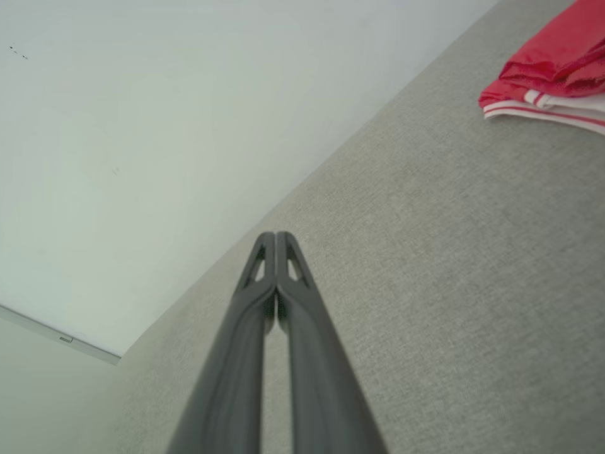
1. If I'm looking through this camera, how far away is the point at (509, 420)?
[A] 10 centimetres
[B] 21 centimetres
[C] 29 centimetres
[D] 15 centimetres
[D] 15 centimetres
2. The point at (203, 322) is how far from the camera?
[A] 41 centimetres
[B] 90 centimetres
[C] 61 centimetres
[A] 41 centimetres
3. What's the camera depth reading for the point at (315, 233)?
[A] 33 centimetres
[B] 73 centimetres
[A] 33 centimetres
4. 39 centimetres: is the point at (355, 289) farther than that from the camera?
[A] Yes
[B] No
[B] No
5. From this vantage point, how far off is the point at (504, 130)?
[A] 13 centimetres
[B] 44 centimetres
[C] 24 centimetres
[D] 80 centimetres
[C] 24 centimetres
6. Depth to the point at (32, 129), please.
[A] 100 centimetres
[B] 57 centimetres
[B] 57 centimetres
